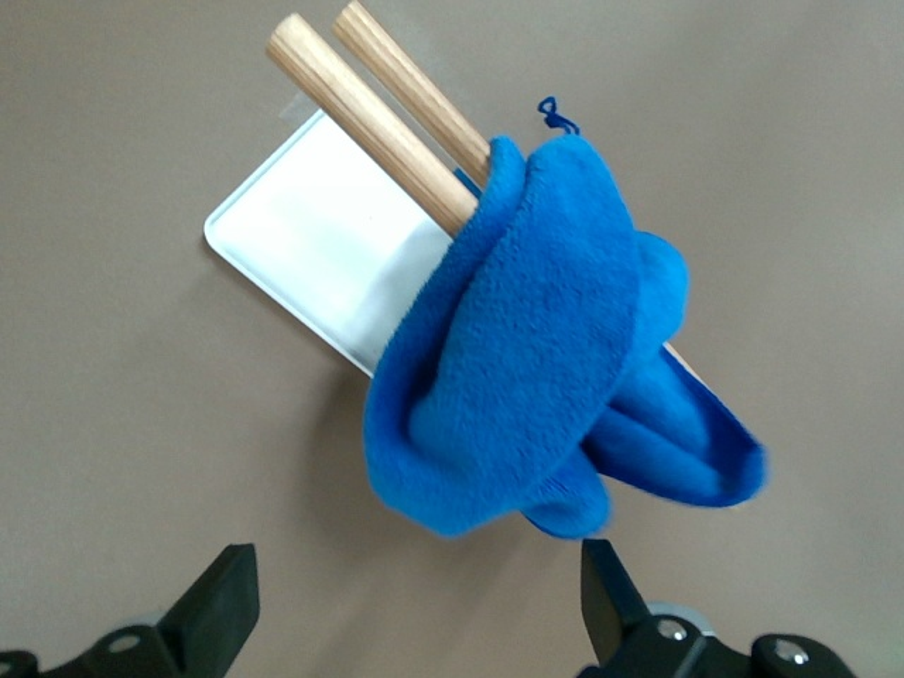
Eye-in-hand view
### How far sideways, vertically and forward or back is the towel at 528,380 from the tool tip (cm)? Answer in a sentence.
That's 3 cm right, 5 cm up and 1 cm forward.

